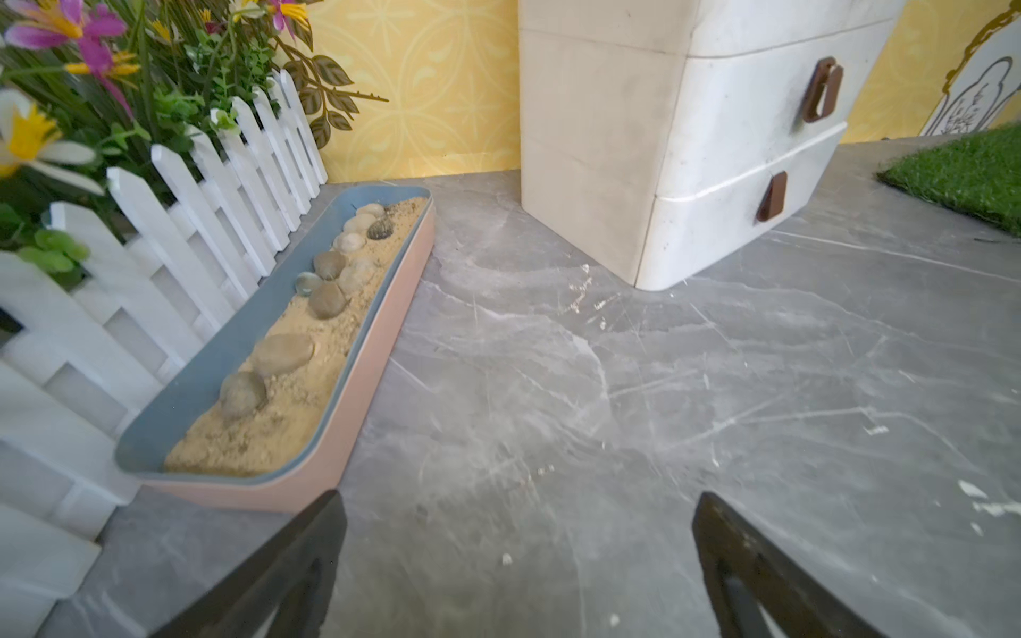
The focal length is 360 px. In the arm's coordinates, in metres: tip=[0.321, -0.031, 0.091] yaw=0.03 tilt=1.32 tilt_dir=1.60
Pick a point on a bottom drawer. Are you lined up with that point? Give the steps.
Bottom drawer: pixel (703, 224)
Spot straight below the gripper: (516, 601)
Offset right in the image ≈ 0.145 m
Offset up in the image ≈ 0.208 m
Image right, in the arm's axes = (cos(yaw), sin(yaw)) = (cos(0.03), sin(0.03)) = (1.000, 0.030)
Image up, in the arm's axes = (-sin(yaw), cos(yaw)) = (-0.030, 1.000)
Move = offset right · image right + offset up · image up = 0.145 · (1.000, 0.030) + 0.208 · (-0.030, 1.000) = (0.139, 0.212) m
Goal = tip + move = (0.321, -0.031) + (0.139, 0.212) = (0.460, 0.181) m
Length of the move = √(0.139² + 0.212²) = 0.254 m
Lined up (within 0.02 m)? 0.254 ≥ 0.02, so no
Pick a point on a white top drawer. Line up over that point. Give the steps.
White top drawer: pixel (735, 25)
Spot straight below the gripper: (516, 601)
Offset right in the image ≈ 0.117 m
Offset up in the image ≈ 0.193 m
Image right, in the arm's axes = (cos(yaw), sin(yaw)) = (cos(0.03), sin(0.03)) = (1.000, 0.030)
Image up, in the arm's axes = (-sin(yaw), cos(yaw)) = (-0.030, 1.000)
Move = offset right · image right + offset up · image up = 0.117 · (1.000, 0.030) + 0.193 · (-0.030, 1.000) = (0.111, 0.197) m
Goal = tip + move = (0.321, -0.031) + (0.111, 0.197) = (0.432, 0.166) m
Length of the move = √(0.111² + 0.197²) = 0.226 m
Lined up already (within 0.02 m)? 0.226 ≥ 0.02, so no
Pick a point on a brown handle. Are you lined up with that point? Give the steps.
Brown handle: pixel (827, 76)
Spot straight below the gripper: (516, 601)
Offset right in the image ≈ 0.224 m
Offset up in the image ≈ 0.253 m
Image right, in the arm's axes = (cos(yaw), sin(yaw)) = (cos(0.03), sin(0.03)) = (1.000, 0.030)
Image up, in the arm's axes = (-sin(yaw), cos(yaw)) = (-0.030, 1.000)
Move = offset right · image right + offset up · image up = 0.224 · (1.000, 0.030) + 0.253 · (-0.030, 1.000) = (0.216, 0.260) m
Goal = tip + move = (0.321, -0.031) + (0.216, 0.260) = (0.537, 0.229) m
Length of the move = √(0.216² + 0.260²) = 0.338 m
Lined up (within 0.02 m)? 0.338 ≥ 0.02, so no
